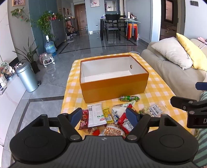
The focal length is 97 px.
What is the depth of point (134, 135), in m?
0.06
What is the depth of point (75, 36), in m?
3.86
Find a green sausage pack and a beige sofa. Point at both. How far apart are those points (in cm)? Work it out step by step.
Green sausage pack: pixel (129, 98), depth ≈ 39.8 cm
Beige sofa: pixel (174, 72), depth ≈ 58.7 cm
Gap in the image plane ≈ 45.8 cm
Depth gap = 58.7 - 39.8 = 18.9 cm
Total distance = √(gap in the image plane² + depth gap²) = √(45.8² + 18.9²) = 49.5 cm
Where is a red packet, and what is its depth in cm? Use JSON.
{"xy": [126, 122], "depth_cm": 27.1}
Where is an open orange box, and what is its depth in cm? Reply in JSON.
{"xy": [113, 87], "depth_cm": 38.3}
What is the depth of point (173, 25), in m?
3.04
